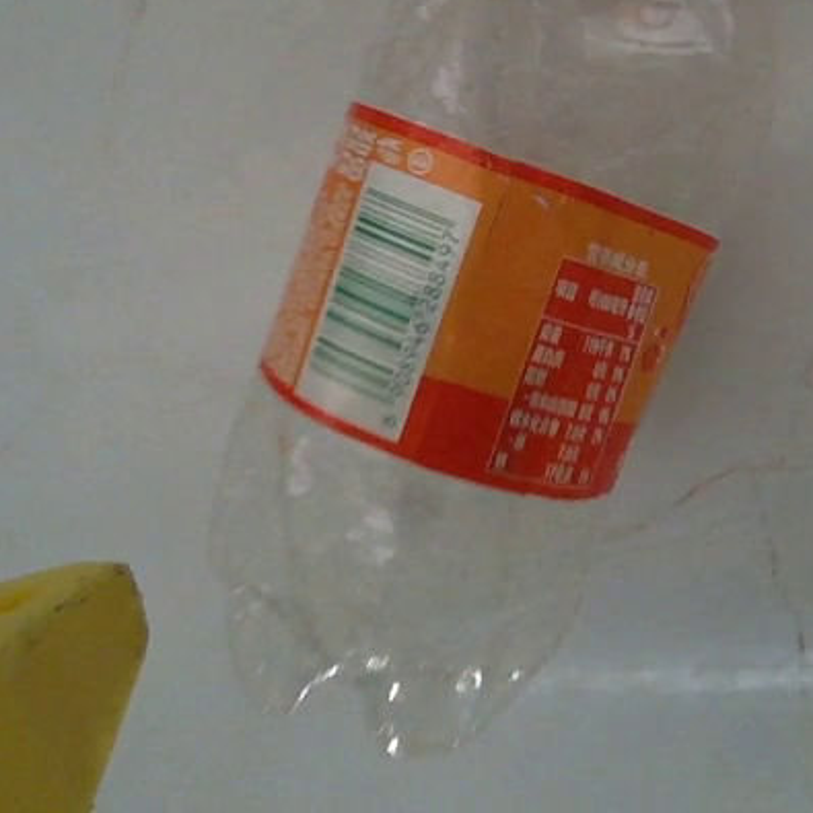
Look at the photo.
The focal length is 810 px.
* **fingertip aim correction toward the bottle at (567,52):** Right: 0.4 cm and up: 5.7 cm.
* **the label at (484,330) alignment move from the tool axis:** Left: 0.6 cm and up: 2.5 cm.
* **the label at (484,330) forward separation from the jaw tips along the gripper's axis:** 2.2 cm.
